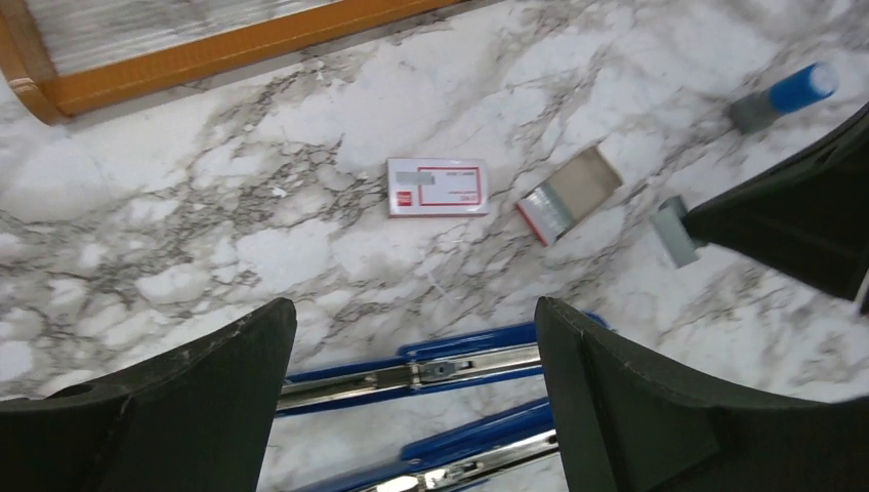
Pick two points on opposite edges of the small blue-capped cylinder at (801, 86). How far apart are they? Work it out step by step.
Real span ≈ 2.5 cm
Edge pixels: (795, 73), (810, 103)
Span in the image = sqrt((810 - 795)^2 + (103 - 73)^2) = 34 px
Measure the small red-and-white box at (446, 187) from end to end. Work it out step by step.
Real span ≈ 6.8 cm
Edge pixels: (388, 187), (488, 187)
Span in the image = 488 - 388 = 100 px
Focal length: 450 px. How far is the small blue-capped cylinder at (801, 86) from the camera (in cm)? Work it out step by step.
Depth = focal length * real span / span in the image = 450 * 2.5 / 34 = 33.1 cm
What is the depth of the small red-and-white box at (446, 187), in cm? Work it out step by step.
Depth = focal length * real span / span in the image = 450 * 6.8 / 100 = 30.6 cm
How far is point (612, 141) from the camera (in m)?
0.348
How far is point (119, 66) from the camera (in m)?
0.255
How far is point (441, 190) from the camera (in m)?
0.301
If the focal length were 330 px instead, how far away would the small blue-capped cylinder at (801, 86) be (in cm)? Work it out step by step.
Depth = focal length * real span / span in the image = 330 * 2.5 / 34 = 24.3 cm
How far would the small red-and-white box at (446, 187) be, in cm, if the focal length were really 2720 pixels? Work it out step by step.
Depth = focal length * real span / span in the image = 2720 * 6.8 / 100 = 185.0 cm
